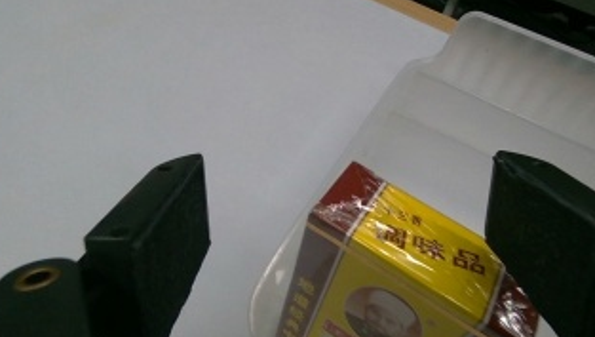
Question: Determine the distance from pixel (x=580, y=33) to pixel (x=508, y=126). Answer in inches. Round it. Leave out the unit.
Answer: 81

Question: distance camera pixel (x=502, y=231)
Answer in inches. Round it. Leave out the unit.
Answer: 4

Question: Estimate the true distance between pixel (x=343, y=65) and pixel (x=502, y=231). Answer in inches. Round it. Leave out the unit.
Answer: 11

